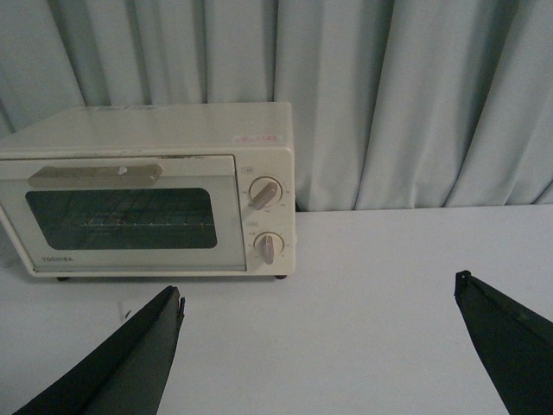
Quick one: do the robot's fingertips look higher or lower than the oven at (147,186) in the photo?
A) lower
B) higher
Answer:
A
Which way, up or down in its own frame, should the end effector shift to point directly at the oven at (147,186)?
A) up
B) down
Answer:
B
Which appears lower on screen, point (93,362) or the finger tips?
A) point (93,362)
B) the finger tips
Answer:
A
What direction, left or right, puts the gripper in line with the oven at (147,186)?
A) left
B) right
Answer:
A
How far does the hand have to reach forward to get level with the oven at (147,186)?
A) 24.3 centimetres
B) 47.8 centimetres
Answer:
A
